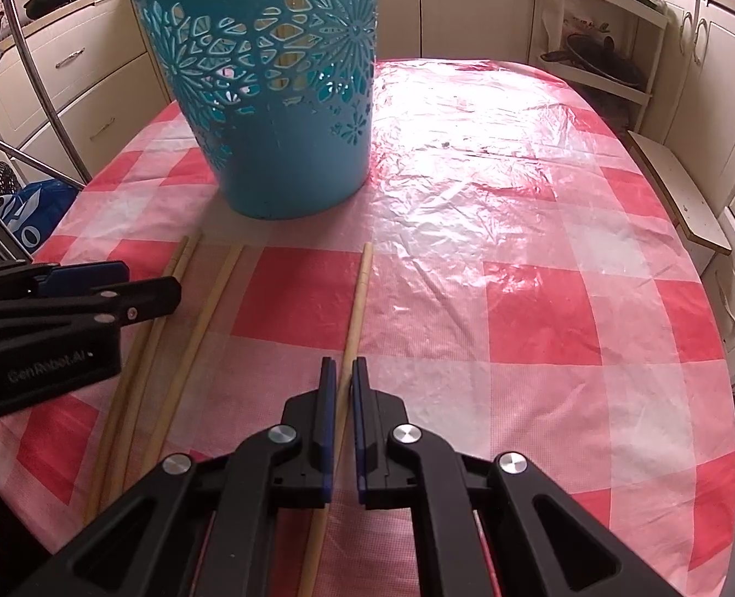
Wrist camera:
**Question:** What's the depth to the spot at pixel (387, 448)?
**Answer:** 78 mm

**Question:** The spot at pixel (454, 122) or the spot at pixel (487, 262), which one's closer?
**Answer:** the spot at pixel (487, 262)

**Question:** Distance from the spot at pixel (203, 287) to the spot at pixel (360, 227)?
**Answer:** 90 mm

**Question:** Does the camera see the spot at pixel (381, 549) from a shorter distance than the spot at pixel (203, 287)? Yes or no?
**Answer:** yes

